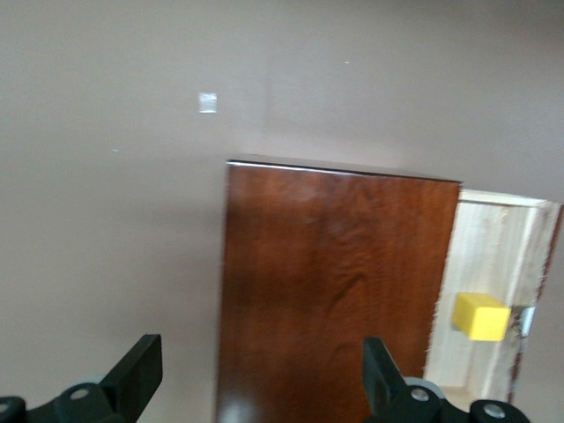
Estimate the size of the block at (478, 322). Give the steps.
Physical span ≈ 6.9 cm
Endpoints: (475, 340), (485, 294)
Apparent span = √((485 - 475)² + (340 - 294)²) = 47 px
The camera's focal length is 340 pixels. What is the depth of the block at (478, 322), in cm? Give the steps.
Distance = focal length · physical span / apparent span = 340 · 6.9 / 47 = 49.9 cm
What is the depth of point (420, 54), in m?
0.54
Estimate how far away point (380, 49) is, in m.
0.54
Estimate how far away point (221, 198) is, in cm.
56.9
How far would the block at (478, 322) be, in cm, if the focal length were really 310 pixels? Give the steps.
Distance = focal length · physical span / apparent span = 310 · 6.9 / 47 = 45.5 cm
